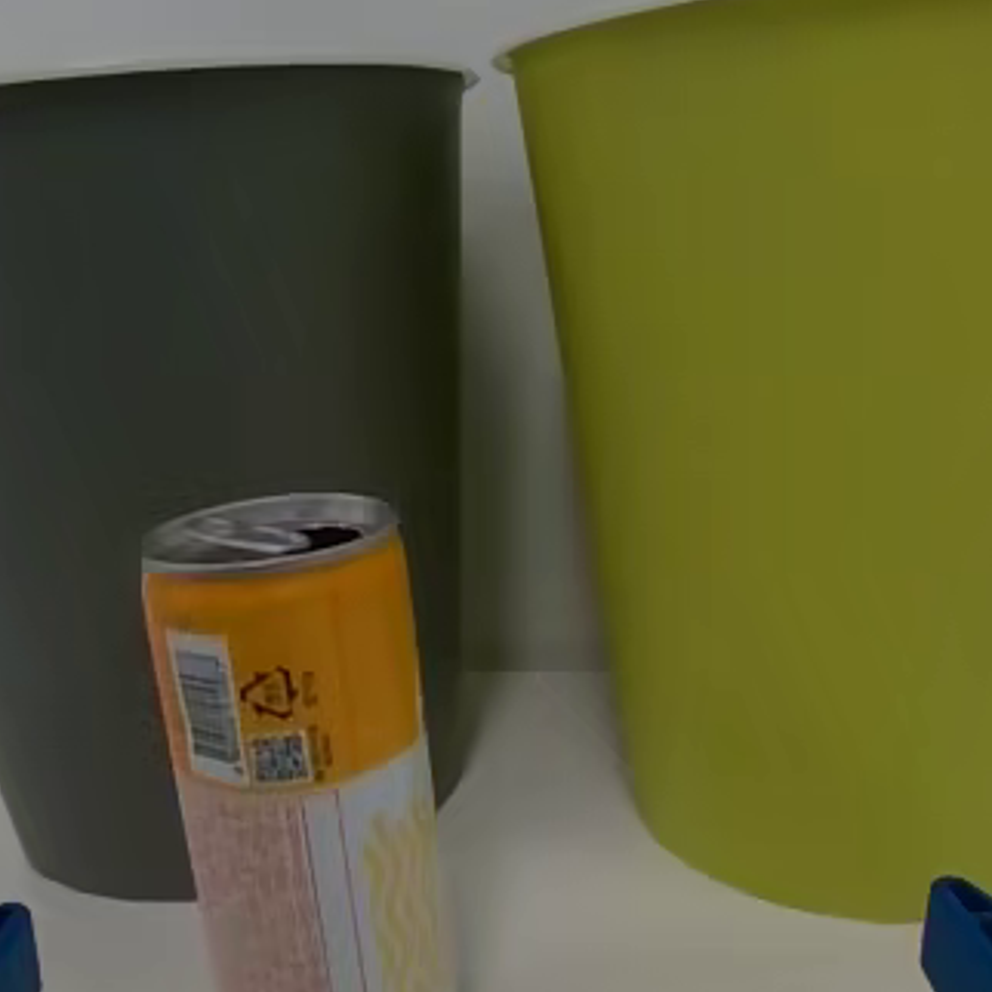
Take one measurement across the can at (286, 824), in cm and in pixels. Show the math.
True size ≈ 5.0 cm
Endpoints: (189, 836), (433, 806)
Apparent size = sqrt((433 - 189)^2 + (836 - 806)^2) = 246 px
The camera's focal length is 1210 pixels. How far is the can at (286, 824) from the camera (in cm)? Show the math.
Distance from the camera = focal length * true size / apparent size = 1210 * 5.0 / 246 = 24.6 cm
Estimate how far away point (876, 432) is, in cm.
28.0
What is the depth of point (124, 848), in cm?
36.1
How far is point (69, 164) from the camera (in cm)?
27.6
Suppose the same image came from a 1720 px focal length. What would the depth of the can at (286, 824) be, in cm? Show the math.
Distance from the camera = focal length * true size / apparent size = 1720 * 5.0 / 246 = 35.0 cm
